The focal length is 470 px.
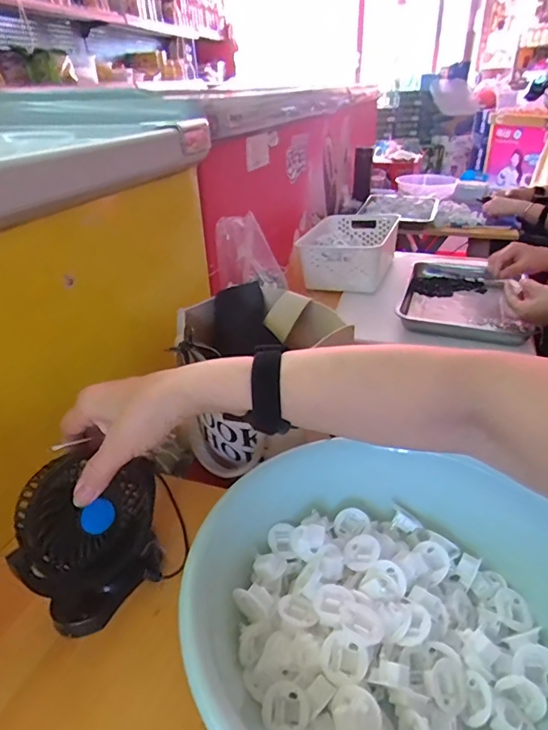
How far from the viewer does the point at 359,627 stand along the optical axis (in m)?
0.34

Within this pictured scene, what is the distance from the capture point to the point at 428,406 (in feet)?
1.02

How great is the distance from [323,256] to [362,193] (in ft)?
2.73

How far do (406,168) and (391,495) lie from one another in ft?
7.19

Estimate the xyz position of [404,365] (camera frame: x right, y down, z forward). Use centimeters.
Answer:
(8.5, 0.0, 30.9)

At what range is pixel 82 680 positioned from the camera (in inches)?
14.73

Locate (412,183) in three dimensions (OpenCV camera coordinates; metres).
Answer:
(0.558, -0.733, 1.914)

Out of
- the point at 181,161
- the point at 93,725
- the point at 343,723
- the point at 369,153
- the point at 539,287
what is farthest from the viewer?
the point at 369,153

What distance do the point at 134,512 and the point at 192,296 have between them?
517mm

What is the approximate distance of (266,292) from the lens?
67.0cm

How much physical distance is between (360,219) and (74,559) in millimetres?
1113

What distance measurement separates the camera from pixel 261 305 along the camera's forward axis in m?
0.65

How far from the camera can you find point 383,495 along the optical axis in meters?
0.47

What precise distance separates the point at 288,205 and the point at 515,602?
1.08 m

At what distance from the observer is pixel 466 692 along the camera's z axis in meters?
0.34

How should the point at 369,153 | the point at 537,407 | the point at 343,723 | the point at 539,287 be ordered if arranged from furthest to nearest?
the point at 369,153, the point at 539,287, the point at 343,723, the point at 537,407

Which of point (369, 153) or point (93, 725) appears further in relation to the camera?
point (369, 153)

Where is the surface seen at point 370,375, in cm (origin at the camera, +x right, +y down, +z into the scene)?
(6.5, 0.7, 32.1)

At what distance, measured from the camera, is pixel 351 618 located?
350 mm

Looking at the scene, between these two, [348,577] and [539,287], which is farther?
[539,287]

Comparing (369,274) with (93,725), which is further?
(369,274)

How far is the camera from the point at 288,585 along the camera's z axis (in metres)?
0.42

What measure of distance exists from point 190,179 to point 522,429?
642 millimetres
